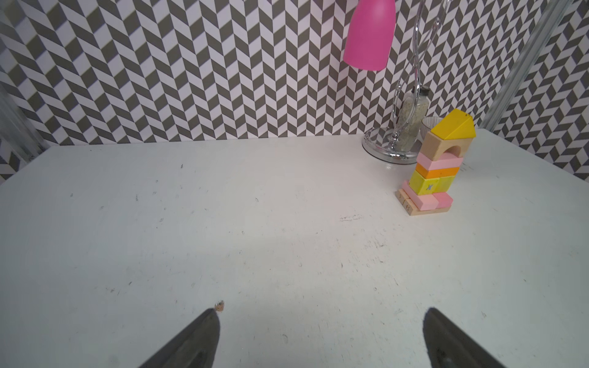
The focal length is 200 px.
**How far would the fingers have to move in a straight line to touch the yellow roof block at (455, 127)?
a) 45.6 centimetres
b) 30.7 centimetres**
b

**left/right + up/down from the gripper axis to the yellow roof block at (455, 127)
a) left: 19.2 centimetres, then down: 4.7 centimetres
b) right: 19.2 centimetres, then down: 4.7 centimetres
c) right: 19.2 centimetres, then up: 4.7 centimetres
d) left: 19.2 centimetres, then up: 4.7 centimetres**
c

